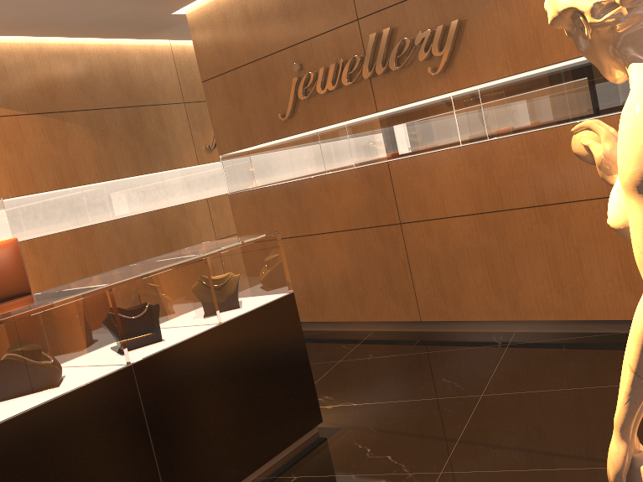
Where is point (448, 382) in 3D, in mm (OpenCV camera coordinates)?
(815, 912, 4780)

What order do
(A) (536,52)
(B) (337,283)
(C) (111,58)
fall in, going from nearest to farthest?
(A) (536,52)
(B) (337,283)
(C) (111,58)

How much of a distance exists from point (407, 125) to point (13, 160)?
12.0 ft

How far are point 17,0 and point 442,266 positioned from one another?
13.0 ft

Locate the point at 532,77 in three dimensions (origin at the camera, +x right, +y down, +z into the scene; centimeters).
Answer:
(142, -110, 500)

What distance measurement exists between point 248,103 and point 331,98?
1.07 metres

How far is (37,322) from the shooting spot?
9.75ft

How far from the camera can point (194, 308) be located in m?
3.68

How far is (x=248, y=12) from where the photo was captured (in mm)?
6747

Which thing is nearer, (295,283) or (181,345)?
(181,345)

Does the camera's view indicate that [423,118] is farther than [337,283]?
No

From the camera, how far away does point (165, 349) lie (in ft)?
11.5

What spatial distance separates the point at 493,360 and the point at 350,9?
296 centimetres

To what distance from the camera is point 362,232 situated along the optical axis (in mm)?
6381

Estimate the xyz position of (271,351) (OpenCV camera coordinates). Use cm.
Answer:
(-28, 61, 411)

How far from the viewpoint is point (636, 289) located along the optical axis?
4.82m

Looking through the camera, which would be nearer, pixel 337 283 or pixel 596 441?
pixel 596 441

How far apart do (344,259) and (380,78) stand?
5.39 feet

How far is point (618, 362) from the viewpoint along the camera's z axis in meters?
4.46

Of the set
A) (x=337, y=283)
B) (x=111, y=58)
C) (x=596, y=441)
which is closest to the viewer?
(x=596, y=441)

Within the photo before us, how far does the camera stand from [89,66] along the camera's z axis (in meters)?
7.69

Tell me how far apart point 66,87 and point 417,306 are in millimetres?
4135

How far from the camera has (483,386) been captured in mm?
4570
